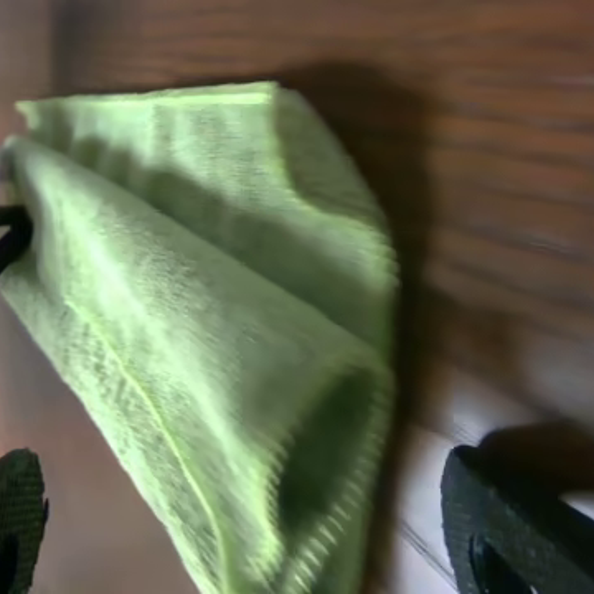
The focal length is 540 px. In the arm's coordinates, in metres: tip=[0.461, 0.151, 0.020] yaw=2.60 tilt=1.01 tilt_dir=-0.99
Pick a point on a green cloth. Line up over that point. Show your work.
Green cloth: pixel (200, 289)
Where the gripper would land: (310, 470)
Gap right in the picture ≈ -0.028 m
Gap up in the picture ≈ 0.035 m
Picture right, in the arm's axes = (cos(yaw), sin(yaw)) = (cos(2.60), sin(2.60)) = (-0.857, 0.516)
Picture up, in the arm's axes = (-sin(yaw), cos(yaw)) = (-0.516, -0.857)
Move = gap right * picture right + gap up * picture up = -0.028 * (-0.857, 0.516) + 0.035 * (-0.516, -0.857) = (0.006, -0.044) m
New position = tip + move = (0.461, 0.151) + (0.006, -0.044) = (0.467, 0.107) m
Distance to move = sqrt(0.006^2 + (-0.044)^2) = 0.044 m
Lined up to begin with (within 0.02 m)? 0.044 >= 0.02, so no
